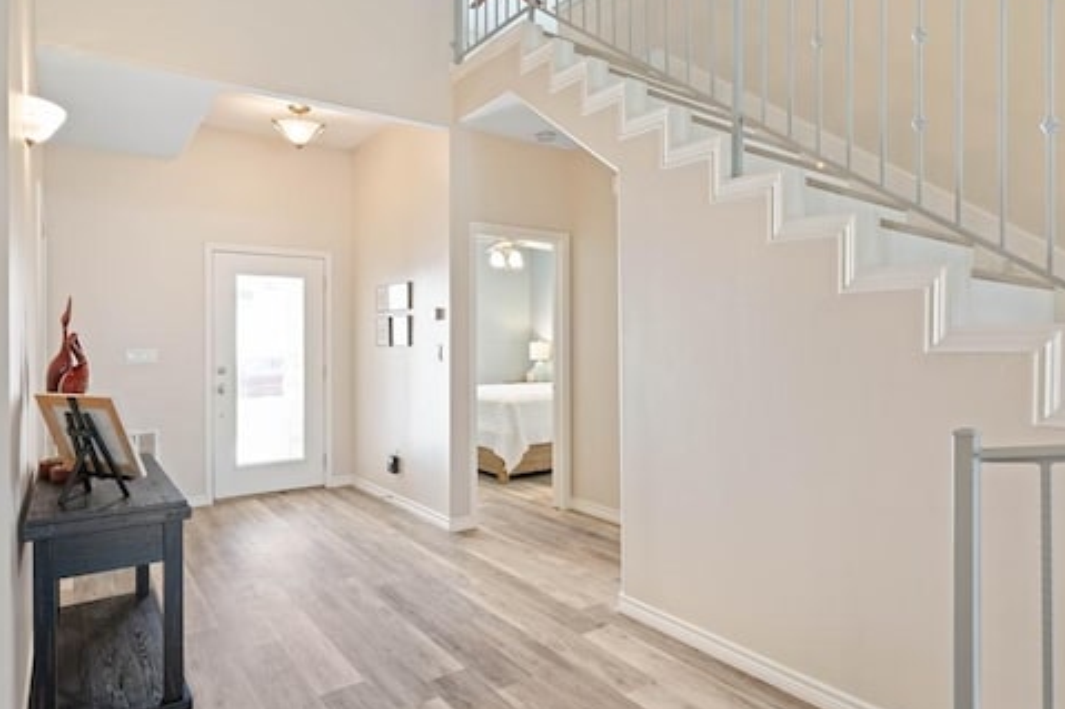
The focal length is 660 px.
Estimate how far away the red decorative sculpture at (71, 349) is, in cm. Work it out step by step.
Edge pixels: (67, 299), (67, 393)
Physical span ≈ 35.6 cm
Span in the image = 393 − 299 = 94 px
Depth = focal length × physical span / span in the image = 660 × 35.6 / 94 = 250.0 cm
